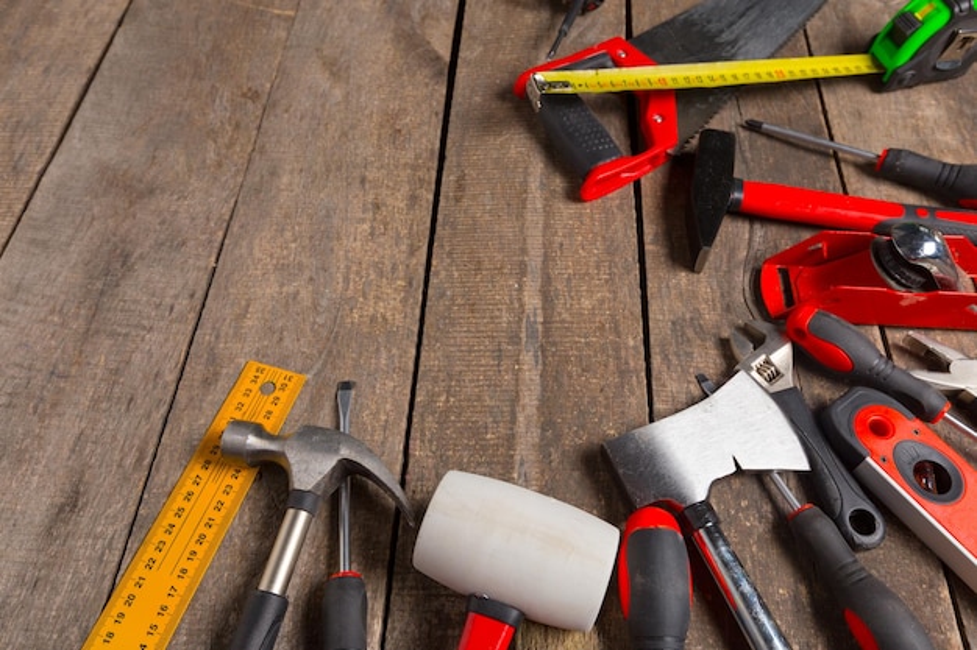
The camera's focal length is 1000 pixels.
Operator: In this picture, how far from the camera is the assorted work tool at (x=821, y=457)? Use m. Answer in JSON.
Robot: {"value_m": 0.583}
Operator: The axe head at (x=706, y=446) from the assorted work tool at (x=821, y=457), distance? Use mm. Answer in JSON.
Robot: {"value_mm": 68}
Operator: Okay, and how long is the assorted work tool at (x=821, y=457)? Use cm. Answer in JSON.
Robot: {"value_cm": 15.2}
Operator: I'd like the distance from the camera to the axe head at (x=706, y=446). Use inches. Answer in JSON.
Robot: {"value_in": 22.9}
